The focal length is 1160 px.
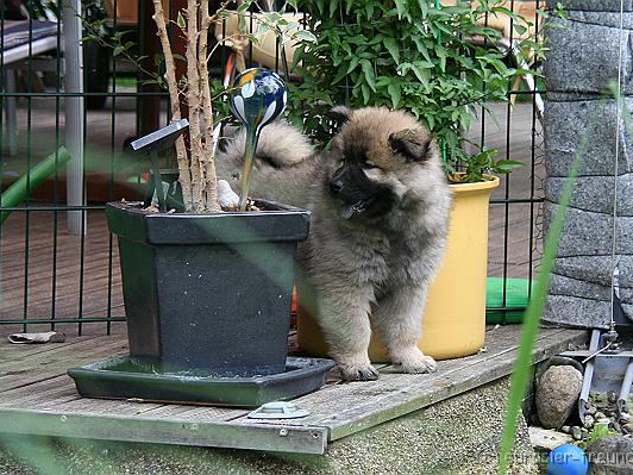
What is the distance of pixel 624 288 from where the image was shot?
453cm

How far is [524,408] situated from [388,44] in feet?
4.74

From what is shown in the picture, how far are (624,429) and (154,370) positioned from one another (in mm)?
1915

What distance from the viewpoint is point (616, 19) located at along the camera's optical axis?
14.1 feet

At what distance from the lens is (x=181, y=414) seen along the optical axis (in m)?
3.04

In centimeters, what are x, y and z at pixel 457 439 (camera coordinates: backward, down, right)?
(-361, 63, 44)

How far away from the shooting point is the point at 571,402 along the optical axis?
4.26 m

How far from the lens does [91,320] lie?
420cm

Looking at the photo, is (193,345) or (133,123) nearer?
(193,345)

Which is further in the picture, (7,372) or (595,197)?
(595,197)

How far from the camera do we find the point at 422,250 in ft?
11.8

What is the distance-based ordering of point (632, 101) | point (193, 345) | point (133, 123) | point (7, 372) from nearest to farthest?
point (193, 345) < point (7, 372) < point (632, 101) < point (133, 123)

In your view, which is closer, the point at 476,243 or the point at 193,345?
the point at 193,345

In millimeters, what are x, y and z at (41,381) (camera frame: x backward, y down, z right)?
(-3548, 439, -839)

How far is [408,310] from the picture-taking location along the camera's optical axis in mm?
3650

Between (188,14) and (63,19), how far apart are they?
2657mm

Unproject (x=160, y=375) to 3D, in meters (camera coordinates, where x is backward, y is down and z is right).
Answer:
(-3.12, 0.37, -0.42)

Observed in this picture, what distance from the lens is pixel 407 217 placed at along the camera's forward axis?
11.6 feet

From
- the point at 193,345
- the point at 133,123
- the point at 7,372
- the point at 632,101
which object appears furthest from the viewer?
the point at 133,123

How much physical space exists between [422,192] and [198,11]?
88 centimetres

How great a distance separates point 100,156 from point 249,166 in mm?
1952

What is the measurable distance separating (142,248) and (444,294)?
1198 mm

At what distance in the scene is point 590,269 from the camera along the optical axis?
4.50m
